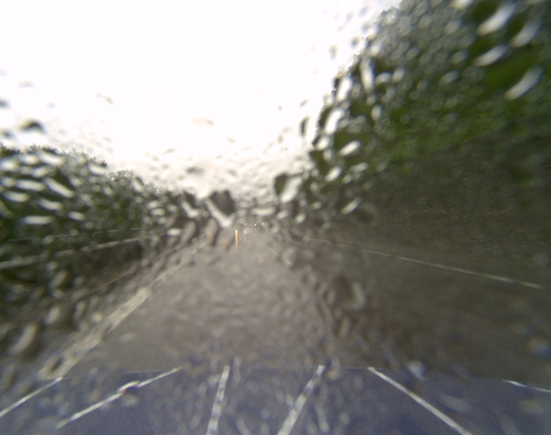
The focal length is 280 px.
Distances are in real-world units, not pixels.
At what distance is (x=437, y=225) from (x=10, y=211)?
69.4ft

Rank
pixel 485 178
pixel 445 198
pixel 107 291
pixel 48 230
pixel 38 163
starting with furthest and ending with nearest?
pixel 38 163 → pixel 48 230 → pixel 445 198 → pixel 485 178 → pixel 107 291

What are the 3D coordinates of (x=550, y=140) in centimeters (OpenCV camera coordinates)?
(694, -197, 872)

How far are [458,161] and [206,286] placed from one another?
33.9 feet

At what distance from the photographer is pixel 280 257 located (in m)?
12.4

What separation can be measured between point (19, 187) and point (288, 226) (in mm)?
30890

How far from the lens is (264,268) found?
9.51m

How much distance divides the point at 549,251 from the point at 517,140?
141 inches

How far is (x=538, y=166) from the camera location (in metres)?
8.77

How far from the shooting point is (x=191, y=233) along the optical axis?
72.2 feet

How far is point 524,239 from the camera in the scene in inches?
333

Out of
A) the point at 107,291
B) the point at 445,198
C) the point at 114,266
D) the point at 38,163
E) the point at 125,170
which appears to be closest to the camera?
the point at 107,291

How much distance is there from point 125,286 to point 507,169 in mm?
11376

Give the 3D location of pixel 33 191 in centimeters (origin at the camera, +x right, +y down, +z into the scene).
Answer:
(-2023, -215, 2023)

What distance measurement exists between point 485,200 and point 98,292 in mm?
11441

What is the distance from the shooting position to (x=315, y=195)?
98.7ft

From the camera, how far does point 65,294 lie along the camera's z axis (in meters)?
5.11

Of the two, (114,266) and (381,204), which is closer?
(114,266)

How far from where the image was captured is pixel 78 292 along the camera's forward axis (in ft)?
18.0

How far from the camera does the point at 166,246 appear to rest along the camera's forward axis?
14.1 metres

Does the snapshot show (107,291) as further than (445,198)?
No

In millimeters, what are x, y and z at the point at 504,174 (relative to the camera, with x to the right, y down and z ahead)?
(6566, -1237, 9667)

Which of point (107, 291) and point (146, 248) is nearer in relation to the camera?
point (107, 291)
